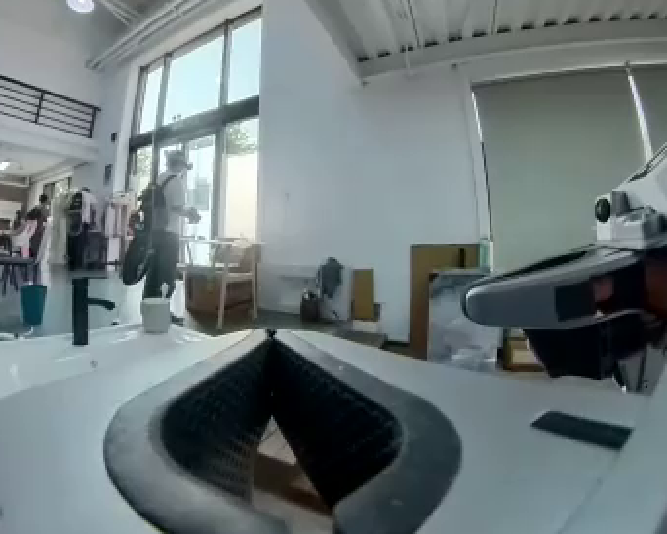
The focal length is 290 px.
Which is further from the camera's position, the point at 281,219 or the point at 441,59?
the point at 281,219

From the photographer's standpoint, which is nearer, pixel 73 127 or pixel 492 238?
pixel 492 238

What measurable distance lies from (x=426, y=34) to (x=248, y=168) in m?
3.082

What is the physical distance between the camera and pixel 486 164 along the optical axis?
9.651 feet

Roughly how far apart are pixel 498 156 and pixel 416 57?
141.3cm

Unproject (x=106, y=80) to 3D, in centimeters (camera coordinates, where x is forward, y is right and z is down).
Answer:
(512.6, -583.1, -461.2)

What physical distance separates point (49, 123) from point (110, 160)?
1.836 m

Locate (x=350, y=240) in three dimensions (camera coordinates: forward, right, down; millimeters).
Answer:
(3402, 192, -294)

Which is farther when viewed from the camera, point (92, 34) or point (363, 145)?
point (92, 34)

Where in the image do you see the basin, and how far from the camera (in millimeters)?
(36, 361), 506 millimeters

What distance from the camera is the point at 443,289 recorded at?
251.6 centimetres

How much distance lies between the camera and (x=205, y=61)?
4437mm

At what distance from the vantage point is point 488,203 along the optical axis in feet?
9.555

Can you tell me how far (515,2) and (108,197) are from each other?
7.365m

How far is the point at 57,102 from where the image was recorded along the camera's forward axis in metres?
4.210

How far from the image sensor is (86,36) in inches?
163.27

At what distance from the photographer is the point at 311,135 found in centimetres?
340.8

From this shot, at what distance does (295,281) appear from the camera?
3.429 m
